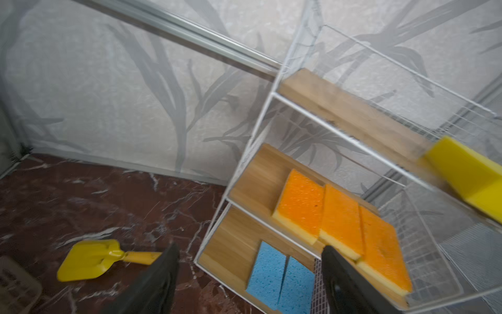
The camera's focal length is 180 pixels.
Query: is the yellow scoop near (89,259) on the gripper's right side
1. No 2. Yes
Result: 1. No
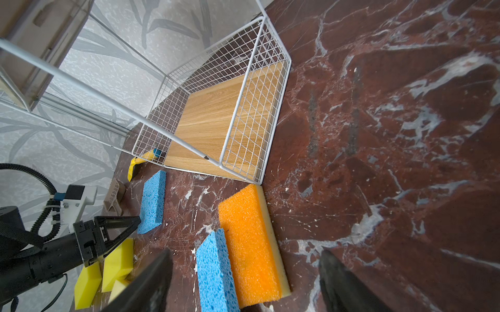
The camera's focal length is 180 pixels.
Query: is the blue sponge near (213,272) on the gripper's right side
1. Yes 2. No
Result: 2. No
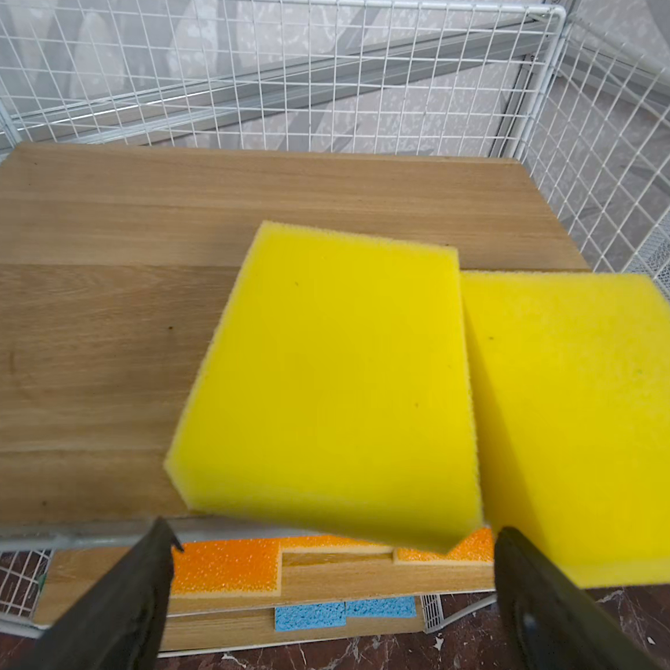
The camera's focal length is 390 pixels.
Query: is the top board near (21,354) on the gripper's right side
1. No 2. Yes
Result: 1. No
